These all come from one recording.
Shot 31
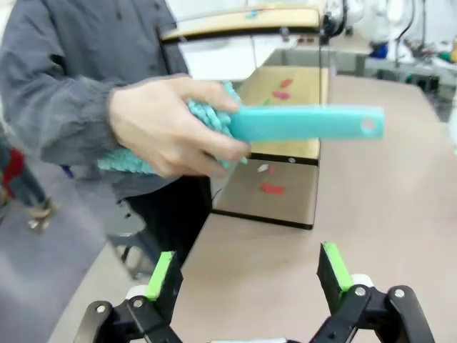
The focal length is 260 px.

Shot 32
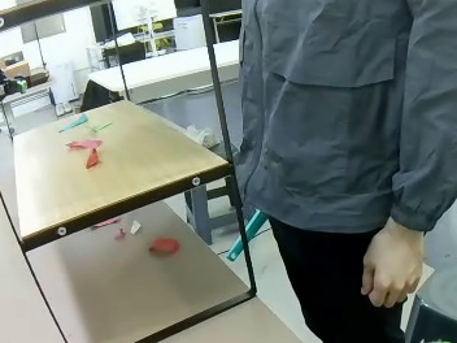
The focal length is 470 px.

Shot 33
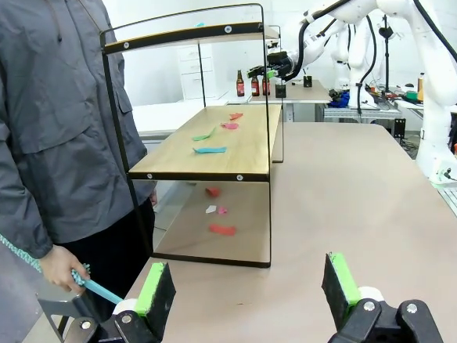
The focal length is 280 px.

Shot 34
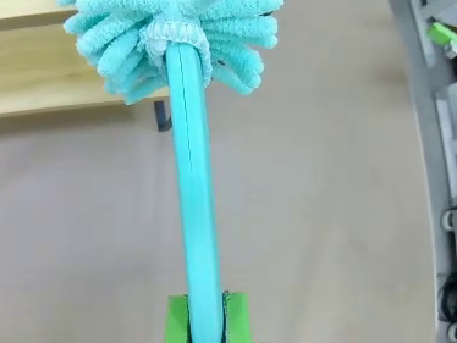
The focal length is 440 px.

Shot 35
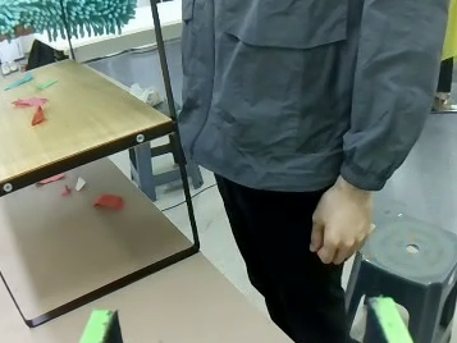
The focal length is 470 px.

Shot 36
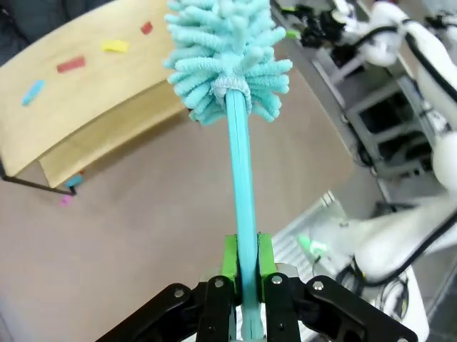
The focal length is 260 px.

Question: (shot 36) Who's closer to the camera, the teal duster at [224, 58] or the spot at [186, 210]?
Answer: teal duster at [224, 58]

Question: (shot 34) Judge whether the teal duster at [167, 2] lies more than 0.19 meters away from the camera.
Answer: No.

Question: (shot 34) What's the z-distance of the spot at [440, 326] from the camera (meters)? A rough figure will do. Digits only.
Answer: 1.83

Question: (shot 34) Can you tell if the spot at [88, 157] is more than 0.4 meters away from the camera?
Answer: Yes.

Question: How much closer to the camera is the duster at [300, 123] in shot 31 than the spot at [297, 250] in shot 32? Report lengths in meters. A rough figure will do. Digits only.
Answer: 0.54

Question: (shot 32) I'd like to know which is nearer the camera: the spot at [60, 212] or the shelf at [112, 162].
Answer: spot at [60, 212]

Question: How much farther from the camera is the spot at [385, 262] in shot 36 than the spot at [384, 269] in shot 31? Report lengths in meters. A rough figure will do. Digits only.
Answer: 0.18

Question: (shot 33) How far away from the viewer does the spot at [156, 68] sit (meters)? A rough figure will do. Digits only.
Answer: 2.79

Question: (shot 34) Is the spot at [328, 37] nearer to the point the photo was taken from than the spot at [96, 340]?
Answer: No.

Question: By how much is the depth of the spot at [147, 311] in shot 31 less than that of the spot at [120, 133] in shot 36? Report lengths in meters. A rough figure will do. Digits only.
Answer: 0.41

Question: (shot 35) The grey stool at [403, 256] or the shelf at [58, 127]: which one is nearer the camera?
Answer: shelf

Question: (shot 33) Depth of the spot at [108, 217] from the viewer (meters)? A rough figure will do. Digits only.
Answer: 0.57

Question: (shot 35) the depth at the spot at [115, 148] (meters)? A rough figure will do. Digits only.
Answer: 0.43

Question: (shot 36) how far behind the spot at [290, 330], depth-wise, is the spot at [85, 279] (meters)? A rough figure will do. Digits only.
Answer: 0.50

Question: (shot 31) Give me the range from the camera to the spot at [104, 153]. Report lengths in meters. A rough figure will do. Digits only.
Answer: 0.27

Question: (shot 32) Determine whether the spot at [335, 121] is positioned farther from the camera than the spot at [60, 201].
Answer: Yes.

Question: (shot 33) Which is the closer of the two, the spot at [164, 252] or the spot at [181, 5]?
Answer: spot at [164, 252]

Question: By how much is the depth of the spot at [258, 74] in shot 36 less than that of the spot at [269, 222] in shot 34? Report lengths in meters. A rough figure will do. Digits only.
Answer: 0.45

